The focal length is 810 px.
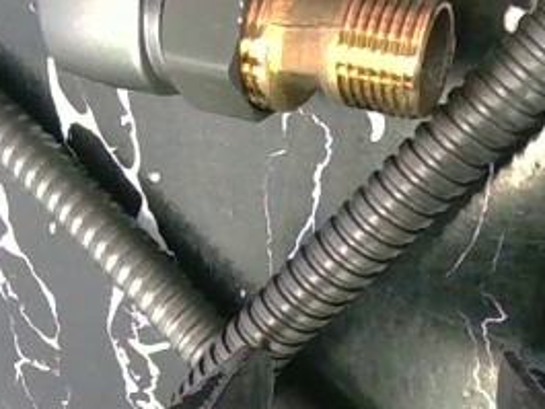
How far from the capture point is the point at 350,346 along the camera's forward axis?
6.73 inches

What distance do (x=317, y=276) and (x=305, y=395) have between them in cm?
3.7

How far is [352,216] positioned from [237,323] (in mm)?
37

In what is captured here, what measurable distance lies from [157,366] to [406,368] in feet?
0.230

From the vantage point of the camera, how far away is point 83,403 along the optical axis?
0.738ft

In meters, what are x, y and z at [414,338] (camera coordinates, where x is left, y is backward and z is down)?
(-0.029, -0.162, 0.027)

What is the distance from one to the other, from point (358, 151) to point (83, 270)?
8.8 centimetres

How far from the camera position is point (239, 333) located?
166 mm

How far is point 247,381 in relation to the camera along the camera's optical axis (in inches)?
5.25

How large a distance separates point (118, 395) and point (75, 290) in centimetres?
3.0

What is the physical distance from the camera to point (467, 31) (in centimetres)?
14.2

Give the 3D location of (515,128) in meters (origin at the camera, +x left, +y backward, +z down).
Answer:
(-0.040, -0.130, -0.013)

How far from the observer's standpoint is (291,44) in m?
0.132

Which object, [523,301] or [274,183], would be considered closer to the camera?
[523,301]

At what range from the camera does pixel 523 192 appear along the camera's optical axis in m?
0.142

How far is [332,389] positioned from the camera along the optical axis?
0.176 m

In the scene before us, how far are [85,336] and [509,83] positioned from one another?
5.40 inches

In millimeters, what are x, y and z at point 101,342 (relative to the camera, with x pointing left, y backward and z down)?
(44, -215, 36)

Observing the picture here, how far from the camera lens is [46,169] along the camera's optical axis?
0.195m
